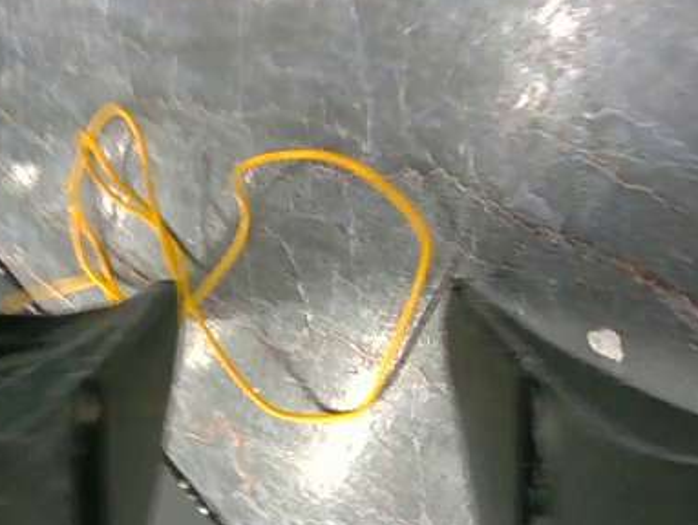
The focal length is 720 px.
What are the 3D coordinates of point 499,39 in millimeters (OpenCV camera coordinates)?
(29, -43, 136)

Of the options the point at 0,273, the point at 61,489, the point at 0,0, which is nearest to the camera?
the point at 61,489

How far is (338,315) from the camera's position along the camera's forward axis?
0.186 metres

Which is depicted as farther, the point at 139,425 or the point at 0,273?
the point at 0,273

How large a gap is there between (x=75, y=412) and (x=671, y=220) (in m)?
0.102

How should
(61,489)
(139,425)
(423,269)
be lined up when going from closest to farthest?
(61,489), (139,425), (423,269)

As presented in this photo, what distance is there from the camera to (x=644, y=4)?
119mm

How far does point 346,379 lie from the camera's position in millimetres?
191

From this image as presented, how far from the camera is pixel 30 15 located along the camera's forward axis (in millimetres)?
232

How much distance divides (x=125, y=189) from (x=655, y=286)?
16.2 cm

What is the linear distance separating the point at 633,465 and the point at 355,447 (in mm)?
140

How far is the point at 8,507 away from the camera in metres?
0.066

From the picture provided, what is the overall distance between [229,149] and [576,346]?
0.102m

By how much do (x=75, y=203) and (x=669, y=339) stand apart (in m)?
0.197

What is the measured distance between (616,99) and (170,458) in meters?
0.201

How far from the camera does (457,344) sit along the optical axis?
137mm

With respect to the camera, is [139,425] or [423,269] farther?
[423,269]

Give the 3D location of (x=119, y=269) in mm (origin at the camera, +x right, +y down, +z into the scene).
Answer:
(-79, 2, 244)

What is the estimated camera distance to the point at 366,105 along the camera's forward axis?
160mm

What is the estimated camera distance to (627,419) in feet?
0.268

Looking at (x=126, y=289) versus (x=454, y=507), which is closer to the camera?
(x=454, y=507)

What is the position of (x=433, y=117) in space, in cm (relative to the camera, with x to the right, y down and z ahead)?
(1.8, -3.1, 15.0)

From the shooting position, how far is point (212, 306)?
0.714 ft
